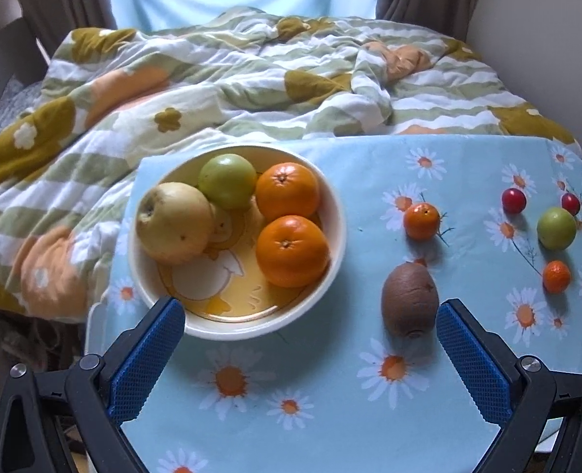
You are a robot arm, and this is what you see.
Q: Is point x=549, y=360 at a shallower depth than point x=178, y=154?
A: Yes.
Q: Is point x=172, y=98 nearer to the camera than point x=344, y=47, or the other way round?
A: Point x=172, y=98.
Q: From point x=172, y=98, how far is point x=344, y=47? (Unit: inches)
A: 22.1 inches.
